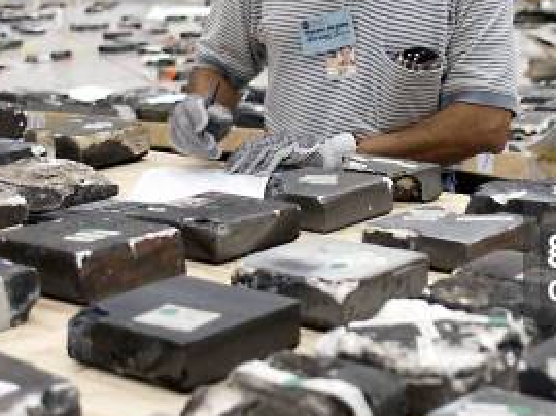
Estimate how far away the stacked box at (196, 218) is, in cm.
173.1
